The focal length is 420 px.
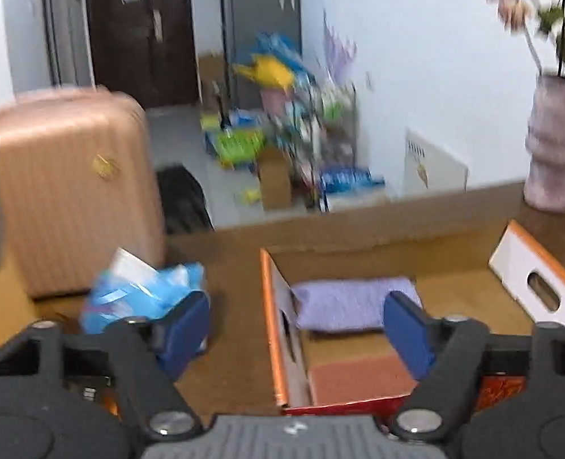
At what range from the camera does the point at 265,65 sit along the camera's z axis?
8.331 feet

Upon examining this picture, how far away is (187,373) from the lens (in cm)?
41.3

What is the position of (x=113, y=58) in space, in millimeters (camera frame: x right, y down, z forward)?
(-1844, -1805, 4040)

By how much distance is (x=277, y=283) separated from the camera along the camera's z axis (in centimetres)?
45.8

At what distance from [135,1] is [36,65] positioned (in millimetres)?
1798

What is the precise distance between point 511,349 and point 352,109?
6.960 feet

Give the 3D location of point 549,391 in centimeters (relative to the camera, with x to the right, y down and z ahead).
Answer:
(4.8, 3.1, 6.2)

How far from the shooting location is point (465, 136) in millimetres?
1246

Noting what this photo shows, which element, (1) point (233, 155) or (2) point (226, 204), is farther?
(1) point (233, 155)

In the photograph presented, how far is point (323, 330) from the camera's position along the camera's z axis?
0.433 metres

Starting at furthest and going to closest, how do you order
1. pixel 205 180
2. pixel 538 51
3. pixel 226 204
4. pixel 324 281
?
pixel 205 180
pixel 226 204
pixel 538 51
pixel 324 281

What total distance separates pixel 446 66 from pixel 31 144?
127.4 cm

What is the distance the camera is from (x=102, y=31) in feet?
12.699

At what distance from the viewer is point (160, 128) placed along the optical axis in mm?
3908

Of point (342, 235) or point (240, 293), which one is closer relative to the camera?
point (240, 293)

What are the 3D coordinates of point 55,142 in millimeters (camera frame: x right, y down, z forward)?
(-256, -92, 419)

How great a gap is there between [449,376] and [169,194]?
1.176m

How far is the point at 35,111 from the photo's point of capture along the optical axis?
0.445 metres

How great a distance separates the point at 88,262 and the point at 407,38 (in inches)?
56.43

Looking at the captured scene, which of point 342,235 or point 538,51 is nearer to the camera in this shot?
point 342,235

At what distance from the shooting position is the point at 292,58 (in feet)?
7.898

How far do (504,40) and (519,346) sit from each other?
116.2 cm

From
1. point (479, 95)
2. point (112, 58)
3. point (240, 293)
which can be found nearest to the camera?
point (240, 293)
